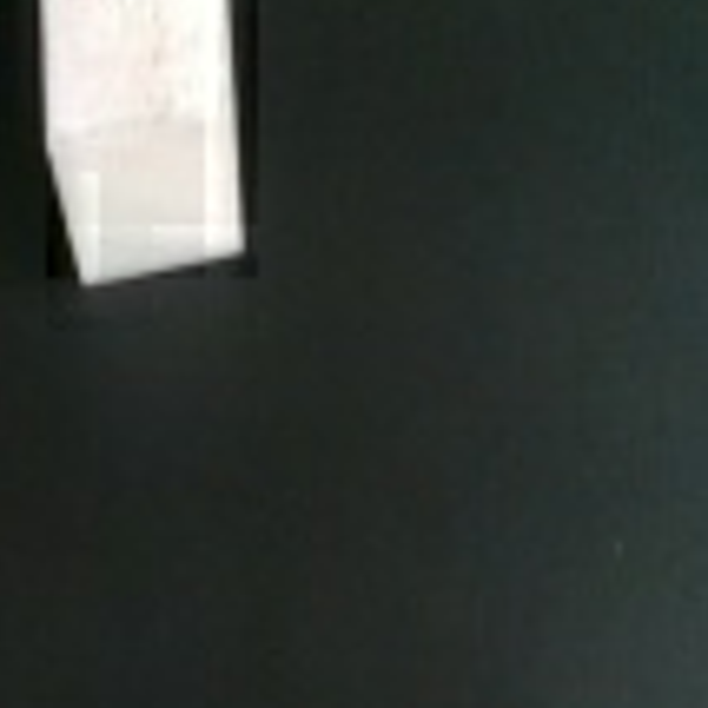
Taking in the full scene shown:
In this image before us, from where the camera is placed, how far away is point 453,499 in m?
0.183

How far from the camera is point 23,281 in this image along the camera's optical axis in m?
0.188

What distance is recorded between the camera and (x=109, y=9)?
0.167 meters

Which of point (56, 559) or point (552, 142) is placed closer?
point (56, 559)

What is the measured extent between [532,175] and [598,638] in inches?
1.95

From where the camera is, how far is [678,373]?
191 mm

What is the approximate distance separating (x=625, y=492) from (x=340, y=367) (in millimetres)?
50

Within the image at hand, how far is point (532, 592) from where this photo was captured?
7.10 inches

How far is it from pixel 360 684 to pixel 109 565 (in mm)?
45

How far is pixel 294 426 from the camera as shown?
0.606 ft

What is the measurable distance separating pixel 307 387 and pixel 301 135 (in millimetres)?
29

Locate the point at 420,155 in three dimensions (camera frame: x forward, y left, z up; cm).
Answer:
(19.8, -1.2, 2.1)

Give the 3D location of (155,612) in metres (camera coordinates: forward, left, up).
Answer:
(0.175, 0.034, -0.025)

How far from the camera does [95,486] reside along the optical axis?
18.0 cm

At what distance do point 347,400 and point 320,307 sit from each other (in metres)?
0.011

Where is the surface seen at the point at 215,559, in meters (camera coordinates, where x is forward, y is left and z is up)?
(0.178, 0.024, -0.020)

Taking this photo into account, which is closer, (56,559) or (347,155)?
(56,559)

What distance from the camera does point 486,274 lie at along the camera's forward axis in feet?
0.635

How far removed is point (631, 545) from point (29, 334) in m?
0.107

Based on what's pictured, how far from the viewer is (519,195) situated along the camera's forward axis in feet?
0.648
